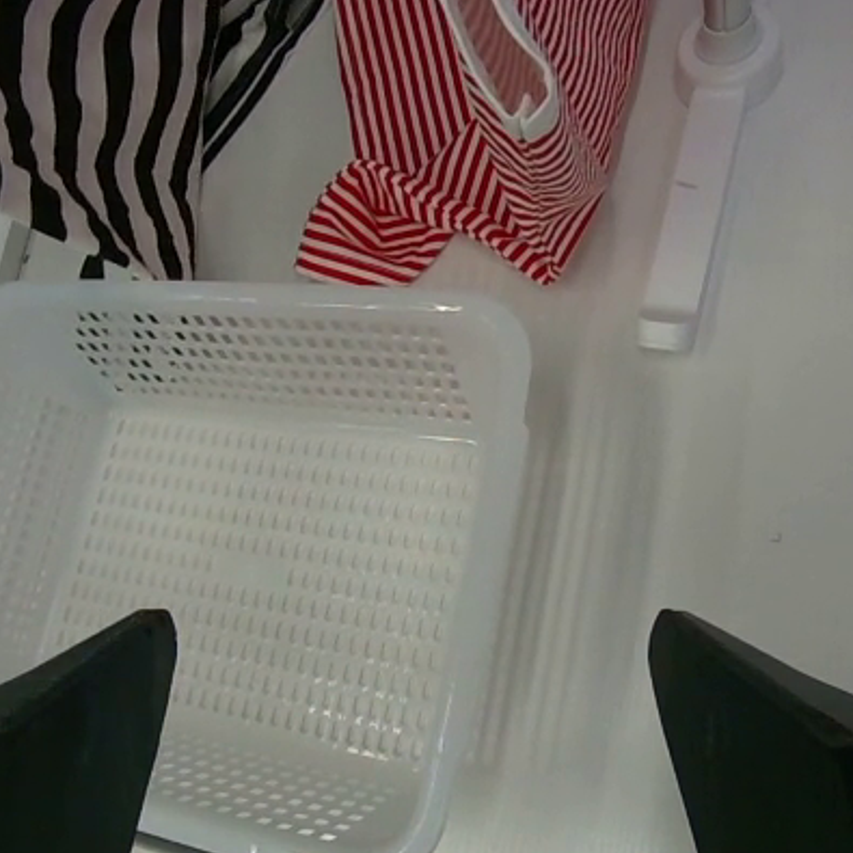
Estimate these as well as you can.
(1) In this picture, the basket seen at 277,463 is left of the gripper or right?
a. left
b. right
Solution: a
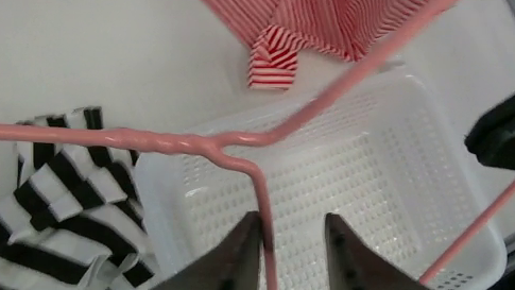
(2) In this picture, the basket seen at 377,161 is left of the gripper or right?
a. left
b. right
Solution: b
